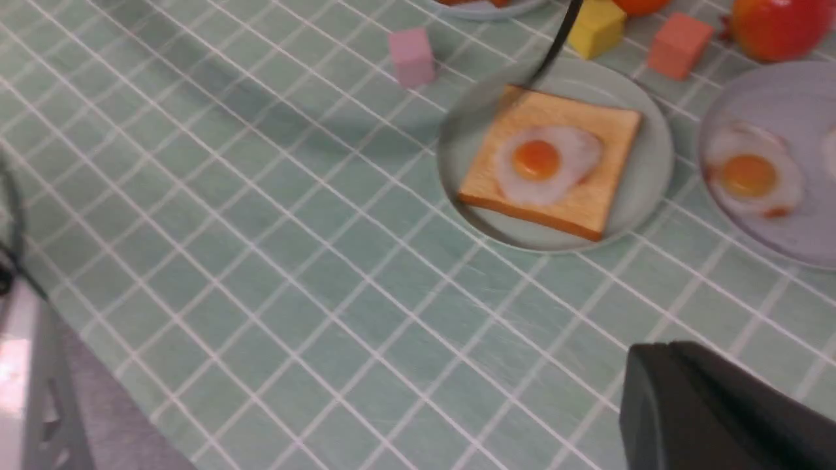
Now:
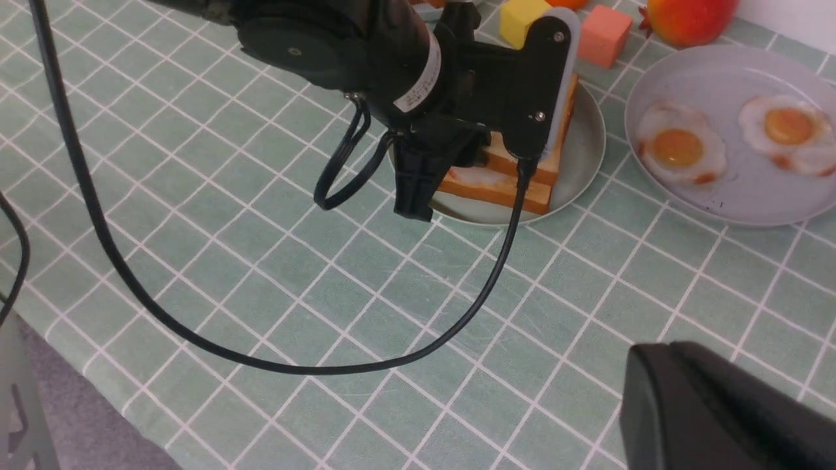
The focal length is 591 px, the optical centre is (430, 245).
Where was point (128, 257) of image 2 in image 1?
[166, 261]
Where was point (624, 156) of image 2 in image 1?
[690, 181]
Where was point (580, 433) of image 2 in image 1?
out of view
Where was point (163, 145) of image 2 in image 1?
[208, 144]
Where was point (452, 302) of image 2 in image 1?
[491, 330]
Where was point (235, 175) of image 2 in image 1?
[278, 179]
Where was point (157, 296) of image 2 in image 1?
[192, 303]
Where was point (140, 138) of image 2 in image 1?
[186, 135]
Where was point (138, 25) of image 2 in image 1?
[189, 17]
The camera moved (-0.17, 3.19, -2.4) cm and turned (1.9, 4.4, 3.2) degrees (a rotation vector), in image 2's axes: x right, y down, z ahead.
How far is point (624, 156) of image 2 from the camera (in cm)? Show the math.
In image 1: (690, 181)
Lens distortion: small
Without the rotation = (690, 181) rotated by (-1.9, -4.4, -3.2) degrees = (633, 190)
Disparity in y = 190 - 156 = 34 px
Pixels from centre = 190 - 245 = -55 px
Depth = (focal length * move down - pixels from centre * move ahead) / disparity = (591 * 3.19 - (-55) * (-2.4)) / 34 = (1885.29 - 132) / 34 = 1753.29 / 34 = 51.6 cm
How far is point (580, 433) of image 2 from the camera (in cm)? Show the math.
In image 1: out of view, so can't triangulate
Depth ≈ 41.4 cm
